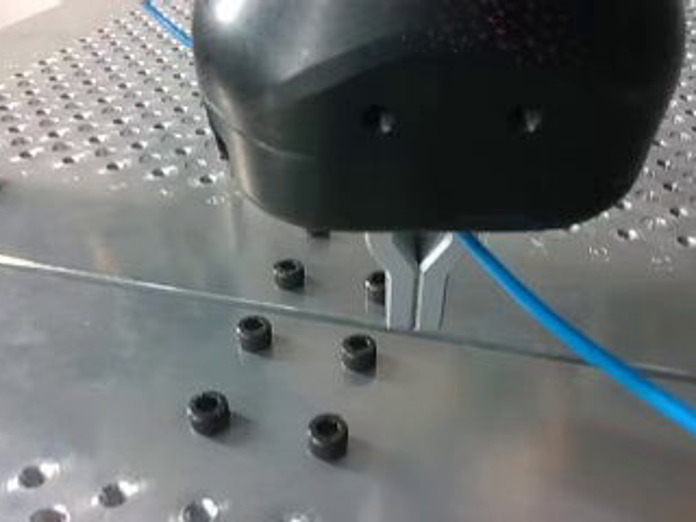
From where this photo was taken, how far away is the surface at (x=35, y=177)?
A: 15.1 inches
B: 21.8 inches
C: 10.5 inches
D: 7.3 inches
C
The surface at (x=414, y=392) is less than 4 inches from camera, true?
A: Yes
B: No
B
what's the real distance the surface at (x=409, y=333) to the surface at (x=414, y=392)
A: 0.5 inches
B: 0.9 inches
B
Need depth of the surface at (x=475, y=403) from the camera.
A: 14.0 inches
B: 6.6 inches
B
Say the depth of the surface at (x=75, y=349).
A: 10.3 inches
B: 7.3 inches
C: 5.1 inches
B
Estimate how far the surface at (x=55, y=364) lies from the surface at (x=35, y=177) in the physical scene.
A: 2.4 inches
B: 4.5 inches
B
